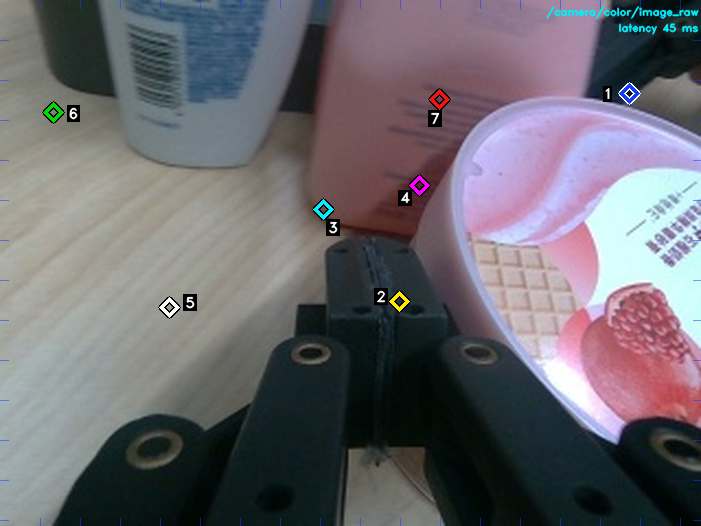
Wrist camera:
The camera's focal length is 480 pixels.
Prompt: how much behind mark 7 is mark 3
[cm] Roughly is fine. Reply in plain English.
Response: From the camera, mark 3 is more distant than mark 7 by 4 cm.

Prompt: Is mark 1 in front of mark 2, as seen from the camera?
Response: no

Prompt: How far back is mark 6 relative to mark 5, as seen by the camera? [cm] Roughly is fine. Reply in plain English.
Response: Compared with mark 5, mark 6 is farther from the lens by 3 cm.

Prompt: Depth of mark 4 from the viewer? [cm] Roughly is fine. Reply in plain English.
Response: Mark 4 sits 15 cm from the camera.

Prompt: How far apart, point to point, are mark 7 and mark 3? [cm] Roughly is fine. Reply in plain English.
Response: The direct distance between mark 7 and mark 3 works out to 6 cm.

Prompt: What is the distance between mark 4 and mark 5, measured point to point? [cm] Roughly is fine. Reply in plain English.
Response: The vector from mark 4 to mark 5 has a length of 9 cm.

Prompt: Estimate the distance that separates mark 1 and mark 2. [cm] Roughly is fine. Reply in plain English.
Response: Mark 2 lies at a distance from mark 1 of about 14 cm.

